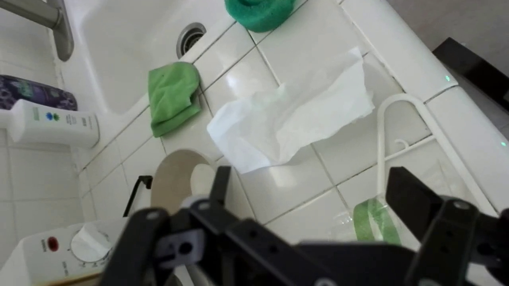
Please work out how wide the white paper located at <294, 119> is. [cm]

About 7.9 centimeters

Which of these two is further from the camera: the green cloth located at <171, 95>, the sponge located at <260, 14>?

The green cloth

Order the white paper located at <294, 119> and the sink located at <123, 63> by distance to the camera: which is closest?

The white paper

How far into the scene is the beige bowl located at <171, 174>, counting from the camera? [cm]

About 40.5 centimeters

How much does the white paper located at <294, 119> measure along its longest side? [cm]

About 18.9 centimeters

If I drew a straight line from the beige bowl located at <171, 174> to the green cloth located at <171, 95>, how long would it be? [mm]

About 131 millimeters

